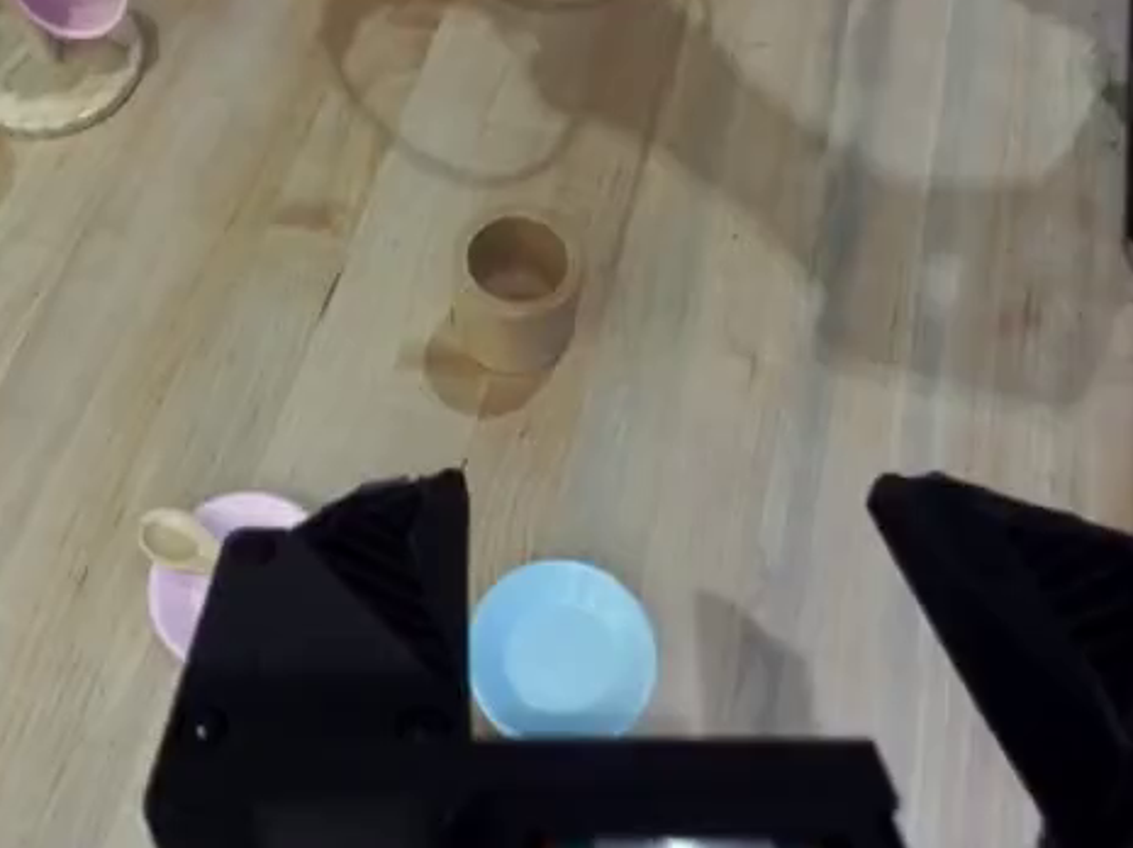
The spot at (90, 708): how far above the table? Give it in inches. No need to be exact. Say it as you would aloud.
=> zero inches
